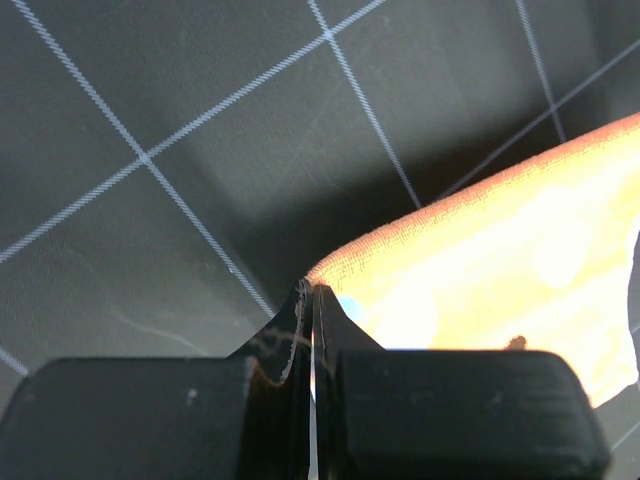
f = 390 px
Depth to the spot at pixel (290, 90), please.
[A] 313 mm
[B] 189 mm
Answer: B
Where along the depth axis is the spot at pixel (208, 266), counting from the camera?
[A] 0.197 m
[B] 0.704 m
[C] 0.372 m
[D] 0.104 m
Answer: A
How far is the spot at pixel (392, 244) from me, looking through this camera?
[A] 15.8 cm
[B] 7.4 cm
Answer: A
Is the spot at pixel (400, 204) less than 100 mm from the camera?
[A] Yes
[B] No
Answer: B
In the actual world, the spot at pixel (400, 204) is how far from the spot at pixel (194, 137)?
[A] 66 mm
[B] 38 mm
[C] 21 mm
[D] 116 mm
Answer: D
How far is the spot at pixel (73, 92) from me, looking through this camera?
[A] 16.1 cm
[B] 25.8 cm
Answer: A
